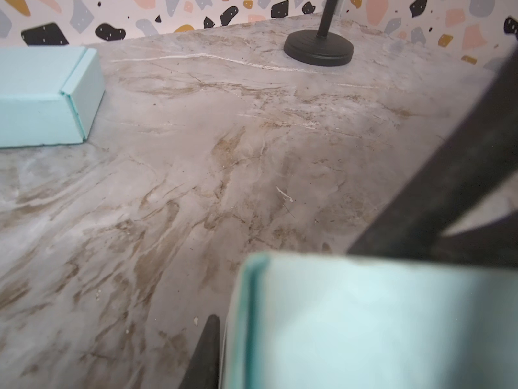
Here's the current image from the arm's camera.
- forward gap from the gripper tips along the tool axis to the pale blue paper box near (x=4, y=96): 5.0 in
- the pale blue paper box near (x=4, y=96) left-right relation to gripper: left
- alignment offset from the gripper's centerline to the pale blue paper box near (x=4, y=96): left 6.8 in, up 3.2 in
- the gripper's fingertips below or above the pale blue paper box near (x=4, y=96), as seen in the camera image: below
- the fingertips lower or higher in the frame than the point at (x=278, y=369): higher
